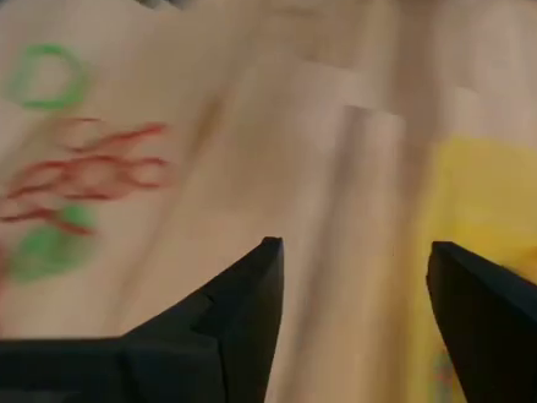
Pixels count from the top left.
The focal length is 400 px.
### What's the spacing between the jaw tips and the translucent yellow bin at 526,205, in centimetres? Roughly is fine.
21 cm

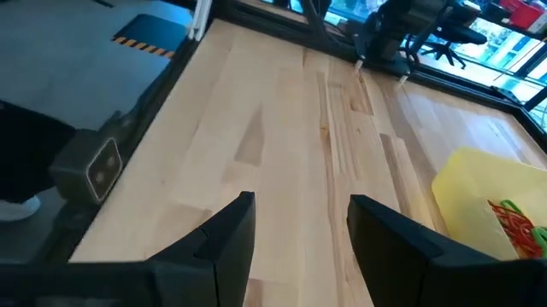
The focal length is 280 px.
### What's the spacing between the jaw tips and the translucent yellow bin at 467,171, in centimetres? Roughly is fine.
31 cm

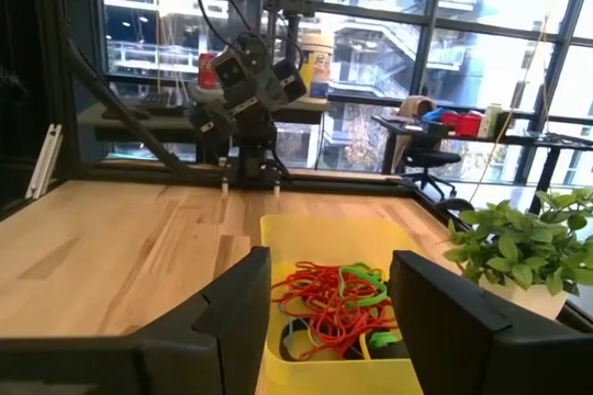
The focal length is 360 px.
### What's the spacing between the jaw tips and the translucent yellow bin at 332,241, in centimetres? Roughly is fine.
38 cm

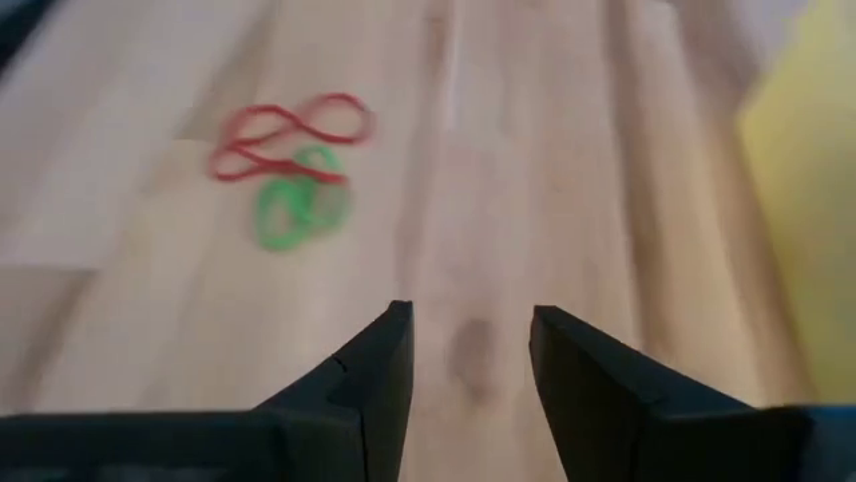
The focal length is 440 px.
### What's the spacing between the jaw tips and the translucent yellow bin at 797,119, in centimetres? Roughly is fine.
17 cm

